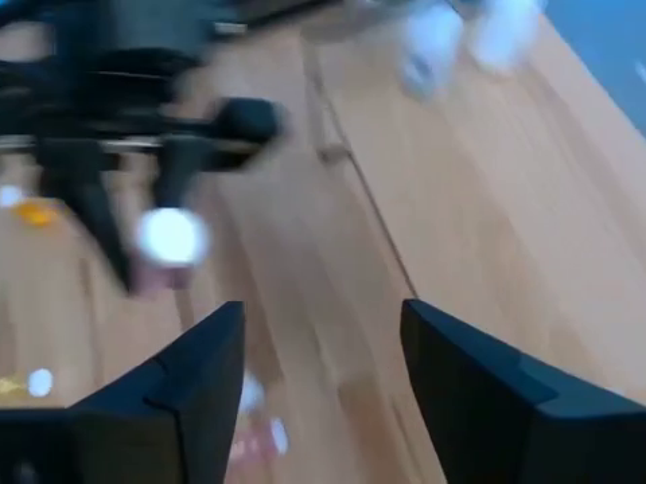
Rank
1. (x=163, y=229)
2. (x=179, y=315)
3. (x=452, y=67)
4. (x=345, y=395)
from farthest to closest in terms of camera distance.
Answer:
(x=179, y=315), (x=345, y=395), (x=452, y=67), (x=163, y=229)

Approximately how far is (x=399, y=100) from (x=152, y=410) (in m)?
0.345

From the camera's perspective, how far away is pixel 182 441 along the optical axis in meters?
0.059

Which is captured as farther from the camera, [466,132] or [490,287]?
[466,132]

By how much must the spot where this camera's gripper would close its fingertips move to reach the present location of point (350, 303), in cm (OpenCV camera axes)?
(2.6, 4.4, 34.2)

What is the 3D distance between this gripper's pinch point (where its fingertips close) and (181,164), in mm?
145

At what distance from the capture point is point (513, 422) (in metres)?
0.065

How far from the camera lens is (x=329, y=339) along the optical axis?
43.8cm

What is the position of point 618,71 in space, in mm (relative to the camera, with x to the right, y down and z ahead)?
(1020, -591, 1588)

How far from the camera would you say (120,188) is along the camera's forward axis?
516mm

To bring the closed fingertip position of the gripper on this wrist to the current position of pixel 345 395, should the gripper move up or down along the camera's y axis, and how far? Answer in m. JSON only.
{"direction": "down", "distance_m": 0.128}

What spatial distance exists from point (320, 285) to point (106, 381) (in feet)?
0.791

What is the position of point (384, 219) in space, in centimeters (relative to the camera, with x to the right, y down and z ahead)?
(4.3, -1.6, 31.9)

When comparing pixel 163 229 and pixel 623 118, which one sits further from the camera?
pixel 623 118

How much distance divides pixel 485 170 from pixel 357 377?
0.222 m

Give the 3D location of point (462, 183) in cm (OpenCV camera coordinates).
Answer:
(10.3, -4.3, 33.3)

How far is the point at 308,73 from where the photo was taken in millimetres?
567

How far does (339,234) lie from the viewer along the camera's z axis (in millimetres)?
480

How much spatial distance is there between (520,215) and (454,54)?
15.5 centimetres

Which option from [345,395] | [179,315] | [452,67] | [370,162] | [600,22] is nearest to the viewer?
[370,162]

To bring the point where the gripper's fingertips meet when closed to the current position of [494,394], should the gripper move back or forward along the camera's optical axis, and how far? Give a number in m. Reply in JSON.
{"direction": "back", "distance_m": 0.040}

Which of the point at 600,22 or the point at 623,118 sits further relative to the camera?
the point at 600,22

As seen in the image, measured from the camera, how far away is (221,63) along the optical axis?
58.3 cm

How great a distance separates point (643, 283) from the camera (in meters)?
0.298

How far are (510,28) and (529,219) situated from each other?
5.36 inches

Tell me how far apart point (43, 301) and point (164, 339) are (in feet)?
0.505

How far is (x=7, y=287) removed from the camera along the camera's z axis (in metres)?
0.472
